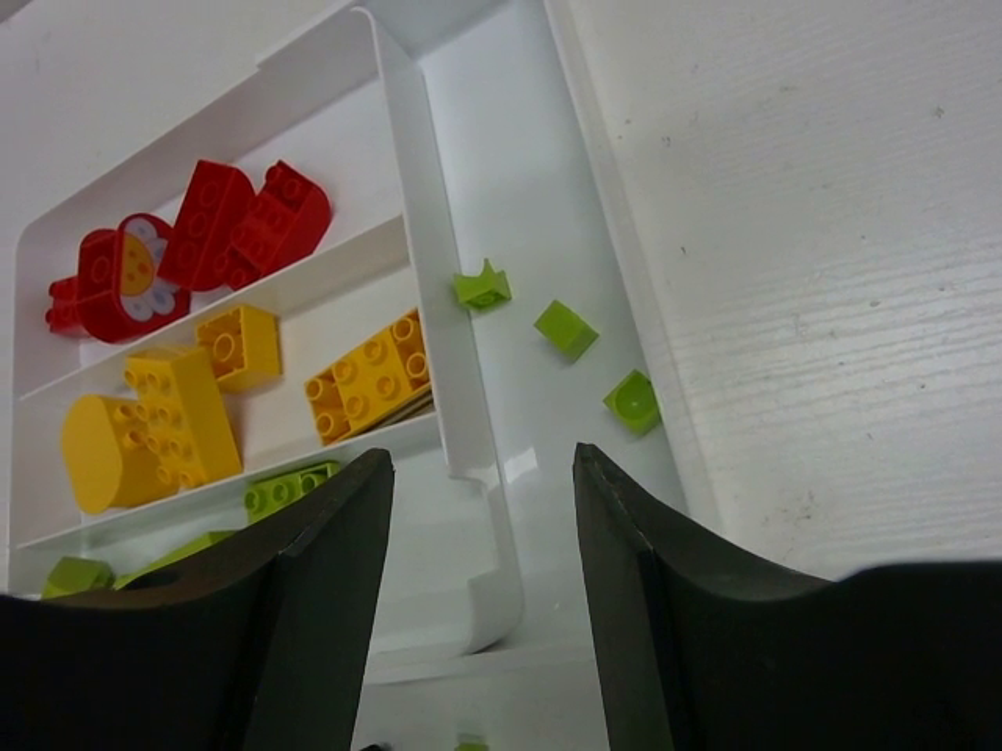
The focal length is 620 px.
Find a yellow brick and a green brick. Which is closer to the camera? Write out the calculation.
Yellow brick: at (182, 407), depth ≈ 26.2 cm
Green brick: at (558, 324), depth ≈ 21.9 cm
Depths: 21.9 < 26.2
Answer: green brick
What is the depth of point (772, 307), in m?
0.204
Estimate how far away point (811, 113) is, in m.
0.210
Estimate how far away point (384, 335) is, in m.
0.243
